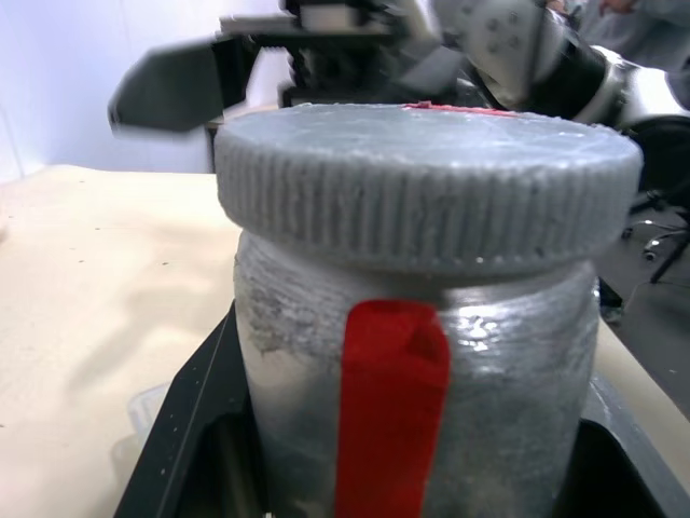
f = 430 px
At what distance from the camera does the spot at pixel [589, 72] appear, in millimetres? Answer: 251 mm
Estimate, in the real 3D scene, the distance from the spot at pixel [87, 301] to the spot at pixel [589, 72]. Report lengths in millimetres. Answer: 429 mm
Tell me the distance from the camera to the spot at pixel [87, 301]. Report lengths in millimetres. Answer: 384 mm
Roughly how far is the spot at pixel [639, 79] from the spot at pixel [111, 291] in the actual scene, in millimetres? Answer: 451 mm
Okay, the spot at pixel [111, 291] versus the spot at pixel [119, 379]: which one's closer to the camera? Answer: The spot at pixel [119, 379]
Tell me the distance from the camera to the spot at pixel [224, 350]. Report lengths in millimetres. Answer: 70 mm
